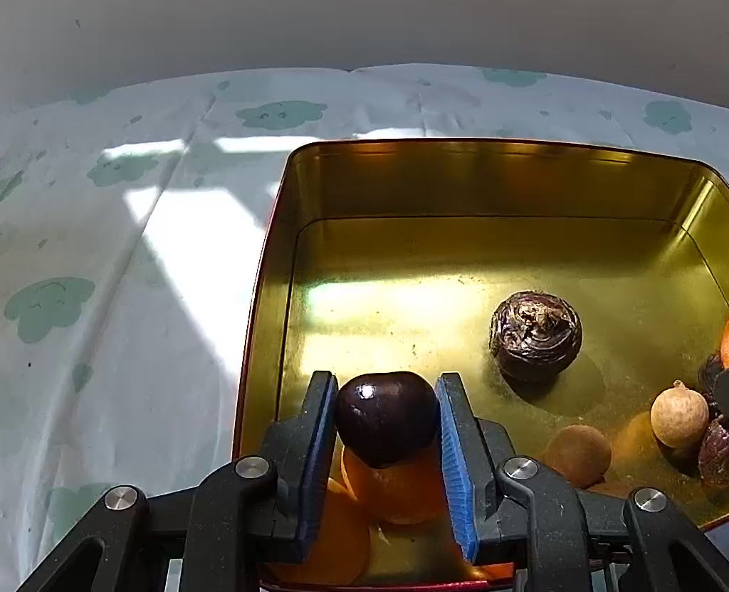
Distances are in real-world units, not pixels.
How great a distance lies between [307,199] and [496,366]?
0.119 meters

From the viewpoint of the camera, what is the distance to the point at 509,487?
0.245ft

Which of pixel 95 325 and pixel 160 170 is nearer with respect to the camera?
pixel 95 325

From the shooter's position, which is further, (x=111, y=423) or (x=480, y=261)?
(x=480, y=261)

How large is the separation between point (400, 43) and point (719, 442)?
0.481 meters

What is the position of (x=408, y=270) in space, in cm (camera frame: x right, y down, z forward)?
(2.1, -1.2, 20.6)

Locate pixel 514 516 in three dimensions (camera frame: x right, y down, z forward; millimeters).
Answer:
(27, 41, 70)

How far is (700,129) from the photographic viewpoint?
0.300 metres

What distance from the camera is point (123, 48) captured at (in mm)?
438

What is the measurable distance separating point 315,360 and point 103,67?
547 mm

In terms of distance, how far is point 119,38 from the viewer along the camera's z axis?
428 millimetres

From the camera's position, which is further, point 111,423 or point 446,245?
point 446,245

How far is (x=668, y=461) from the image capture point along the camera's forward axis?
0.140 m

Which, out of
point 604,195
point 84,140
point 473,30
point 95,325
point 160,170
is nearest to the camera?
point 95,325

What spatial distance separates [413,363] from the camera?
17.6cm

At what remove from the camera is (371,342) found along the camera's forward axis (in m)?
0.183

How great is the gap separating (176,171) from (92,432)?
0.588 feet

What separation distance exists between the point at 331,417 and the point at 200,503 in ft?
0.153

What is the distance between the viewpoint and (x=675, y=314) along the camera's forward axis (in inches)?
7.25

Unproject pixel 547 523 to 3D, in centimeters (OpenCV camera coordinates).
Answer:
(3.0, 3.9, 6.3)

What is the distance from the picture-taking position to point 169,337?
0.187 meters

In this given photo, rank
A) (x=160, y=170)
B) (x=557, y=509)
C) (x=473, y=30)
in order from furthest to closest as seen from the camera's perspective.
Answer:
1. (x=473, y=30)
2. (x=160, y=170)
3. (x=557, y=509)

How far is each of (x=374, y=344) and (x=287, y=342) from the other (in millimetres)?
37
